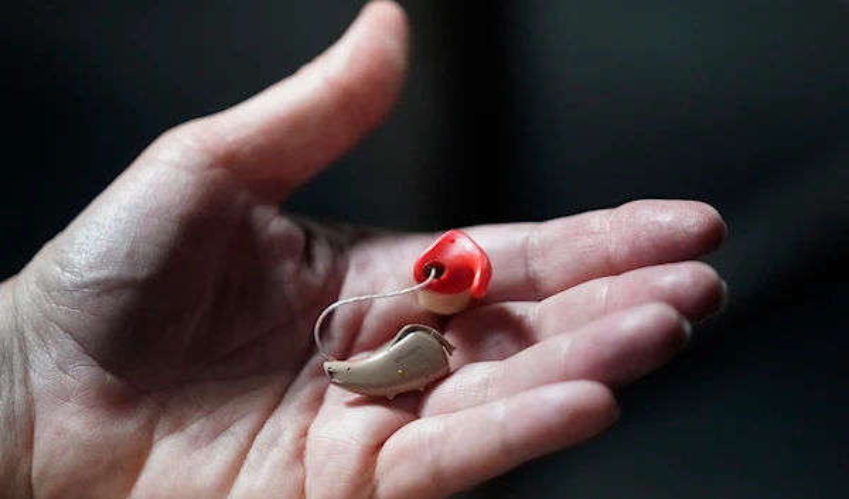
Q: Distance of the beige hearing aid body from the lens?
1. 102 centimeters
2. 30 centimeters
3. 68 centimeters
4. 45 centimeters
A: 2
Q: How long is the beige hearing aid body please?
A: 3 centimeters
Q: For a 4 centimeters opening, is the red earpiece narrow enough?
1. No
2. Yes
A: 2
Q: How wide is the beige hearing aid body where the fingers would close on it?
A: 1 centimeter
Q: Report the depth value at the thin clear wire.
1. 59 centimeters
2. 32 centimeters
A: 2
